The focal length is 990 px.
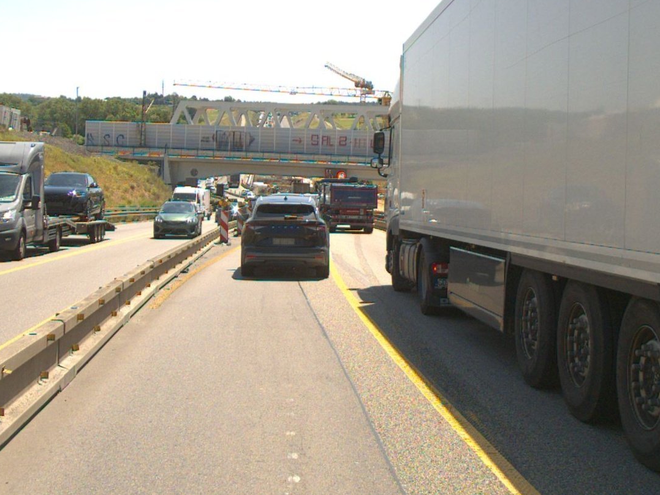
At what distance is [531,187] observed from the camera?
8285 millimetres

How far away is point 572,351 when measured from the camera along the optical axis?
7.59 m

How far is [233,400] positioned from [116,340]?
135 inches

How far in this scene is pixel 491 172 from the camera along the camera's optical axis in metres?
9.78

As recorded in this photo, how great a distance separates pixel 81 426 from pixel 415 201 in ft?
29.2

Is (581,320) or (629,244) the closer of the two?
(629,244)

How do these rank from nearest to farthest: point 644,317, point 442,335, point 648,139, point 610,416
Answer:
1. point 648,139
2. point 644,317
3. point 610,416
4. point 442,335

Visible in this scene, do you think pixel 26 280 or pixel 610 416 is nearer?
pixel 610 416

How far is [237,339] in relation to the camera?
11017mm

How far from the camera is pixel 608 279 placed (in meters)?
6.66

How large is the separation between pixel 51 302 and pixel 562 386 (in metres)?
8.80

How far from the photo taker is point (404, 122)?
632 inches

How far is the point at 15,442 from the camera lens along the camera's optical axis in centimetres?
616

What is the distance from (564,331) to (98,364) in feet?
13.8

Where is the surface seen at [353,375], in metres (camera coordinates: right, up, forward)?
(0.20, -1.09, 8.92)

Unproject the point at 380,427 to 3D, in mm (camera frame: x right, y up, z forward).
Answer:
(334, -1152, 6725)

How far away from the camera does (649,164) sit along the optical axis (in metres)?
5.78

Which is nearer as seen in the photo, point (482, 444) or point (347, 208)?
point (482, 444)

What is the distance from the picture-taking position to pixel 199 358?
9665 millimetres

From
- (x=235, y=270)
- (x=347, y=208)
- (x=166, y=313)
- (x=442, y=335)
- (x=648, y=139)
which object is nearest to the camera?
(x=648, y=139)

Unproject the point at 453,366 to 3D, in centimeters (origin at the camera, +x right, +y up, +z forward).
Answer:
(118, -108, 965)

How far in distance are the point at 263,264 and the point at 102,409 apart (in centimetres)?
1189

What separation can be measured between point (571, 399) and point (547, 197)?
5.04 ft
